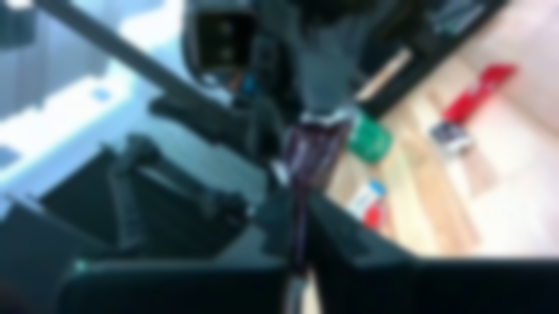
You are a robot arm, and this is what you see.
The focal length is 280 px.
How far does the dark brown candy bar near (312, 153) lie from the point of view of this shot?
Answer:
113 millimeters
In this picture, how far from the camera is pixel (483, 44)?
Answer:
414 millimeters
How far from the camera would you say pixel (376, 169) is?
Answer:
468 millimeters
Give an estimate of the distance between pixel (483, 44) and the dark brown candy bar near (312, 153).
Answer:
449 millimeters
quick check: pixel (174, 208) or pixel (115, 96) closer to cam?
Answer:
pixel (174, 208)
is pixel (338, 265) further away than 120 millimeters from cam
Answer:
no
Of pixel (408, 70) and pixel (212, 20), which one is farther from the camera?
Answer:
pixel (408, 70)
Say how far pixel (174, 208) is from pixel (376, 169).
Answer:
2280 millimeters
